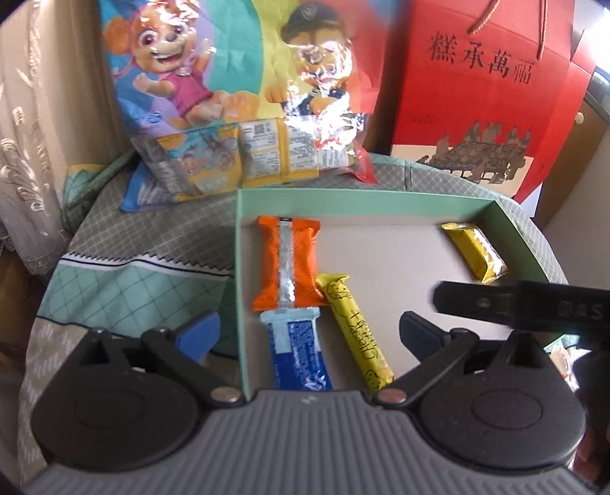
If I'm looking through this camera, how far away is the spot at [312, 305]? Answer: 0.263 metres
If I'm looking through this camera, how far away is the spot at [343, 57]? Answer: 0.313 metres
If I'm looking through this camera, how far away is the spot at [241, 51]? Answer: 0.267 metres
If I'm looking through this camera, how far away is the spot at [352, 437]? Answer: 0.047 metres
